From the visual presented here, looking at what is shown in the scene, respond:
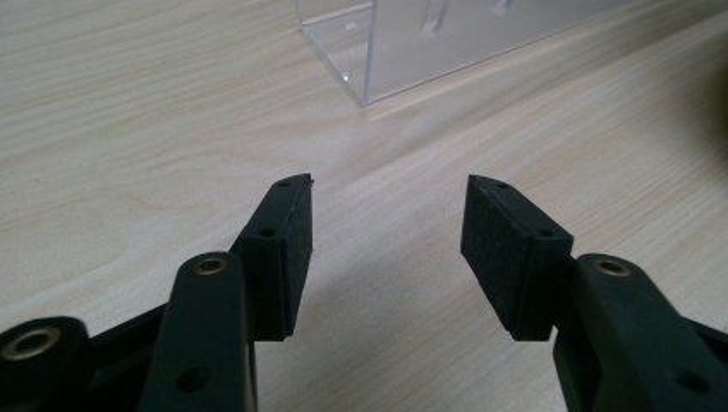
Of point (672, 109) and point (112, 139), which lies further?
point (672, 109)

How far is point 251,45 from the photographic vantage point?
0.18m

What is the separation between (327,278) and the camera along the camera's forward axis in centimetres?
12.6

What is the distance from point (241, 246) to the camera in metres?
0.07

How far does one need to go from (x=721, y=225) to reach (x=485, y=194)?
0.13m

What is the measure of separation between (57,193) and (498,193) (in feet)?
0.49

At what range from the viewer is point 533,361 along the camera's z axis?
0.12 metres

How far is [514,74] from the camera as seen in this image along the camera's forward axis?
0.19m

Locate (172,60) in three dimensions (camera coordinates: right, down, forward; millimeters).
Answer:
(-89, -68, 172)

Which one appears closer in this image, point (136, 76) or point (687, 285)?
point (687, 285)

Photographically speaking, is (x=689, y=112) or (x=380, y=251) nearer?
(x=380, y=251)

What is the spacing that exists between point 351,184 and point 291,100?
0.05 meters

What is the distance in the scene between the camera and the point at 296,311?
8.4 centimetres

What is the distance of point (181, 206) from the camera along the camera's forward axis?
0.443 feet

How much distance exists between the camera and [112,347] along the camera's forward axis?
0.207ft

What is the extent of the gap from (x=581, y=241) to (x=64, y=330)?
15.5 cm

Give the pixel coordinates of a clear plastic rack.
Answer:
[412,43]

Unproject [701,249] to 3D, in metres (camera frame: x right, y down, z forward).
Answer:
(0.131, 0.017, 0.143)
